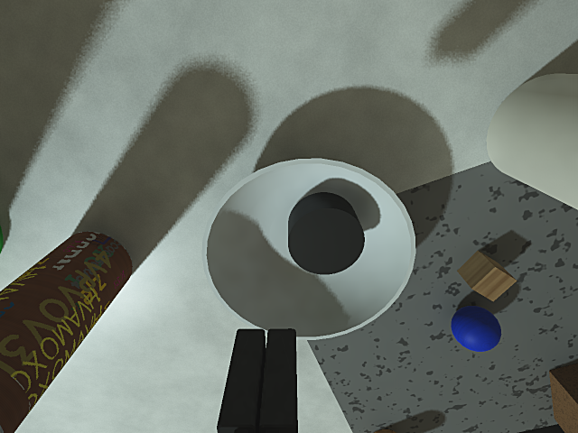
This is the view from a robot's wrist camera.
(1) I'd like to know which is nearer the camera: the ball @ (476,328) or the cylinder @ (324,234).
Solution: The cylinder is in front.
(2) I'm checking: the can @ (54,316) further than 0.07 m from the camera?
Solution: yes
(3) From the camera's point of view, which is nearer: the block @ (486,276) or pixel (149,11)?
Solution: Pixel (149,11), I think.
